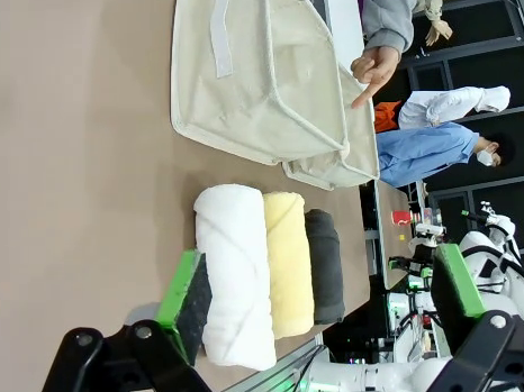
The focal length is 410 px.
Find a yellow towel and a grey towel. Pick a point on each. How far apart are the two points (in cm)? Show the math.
Yellow towel: at (289, 261), depth ≈ 56.3 cm
Grey towel: at (327, 277), depth ≈ 68.9 cm
Offset across the image ≈ 9.0 cm
Depth offset = 68.9 - 56.3 = 12.6 cm
Distance = √(offset across the image² + depth offset²) = √(9.0² + 12.6²) = 15.5 cm
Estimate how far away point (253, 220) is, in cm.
46.0
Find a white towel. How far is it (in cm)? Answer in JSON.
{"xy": [229, 210], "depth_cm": 44.1}
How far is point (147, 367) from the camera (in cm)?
8.1
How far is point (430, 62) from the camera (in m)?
4.327
